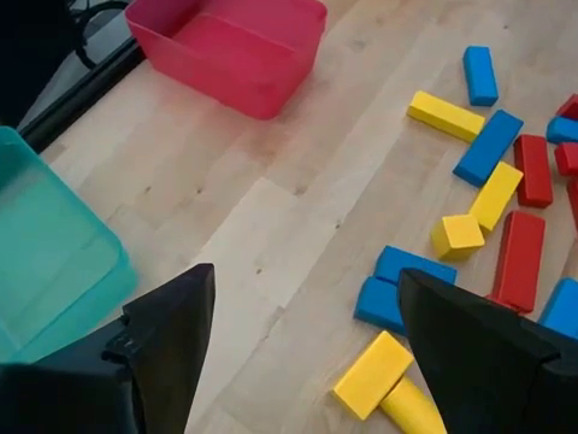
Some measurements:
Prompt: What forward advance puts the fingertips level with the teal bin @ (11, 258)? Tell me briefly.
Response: Around 22.4 centimeters forward.

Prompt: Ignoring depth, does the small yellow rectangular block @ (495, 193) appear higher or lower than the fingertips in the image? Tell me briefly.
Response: The small yellow rectangular block @ (495, 193) is higher in the image.

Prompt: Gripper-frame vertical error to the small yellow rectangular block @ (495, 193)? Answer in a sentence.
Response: Move the gripper 4.5 centimeters down.

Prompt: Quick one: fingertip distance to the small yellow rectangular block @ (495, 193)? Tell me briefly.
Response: approx 32.8 centimeters

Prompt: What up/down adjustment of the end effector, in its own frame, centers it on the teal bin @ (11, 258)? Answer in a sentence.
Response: Move the gripper 9.8 centimeters down.

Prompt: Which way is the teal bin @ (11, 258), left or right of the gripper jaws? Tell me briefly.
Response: My answer: left.

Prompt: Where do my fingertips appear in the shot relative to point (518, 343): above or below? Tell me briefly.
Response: The fingertips appear above point (518, 343) in the shot.

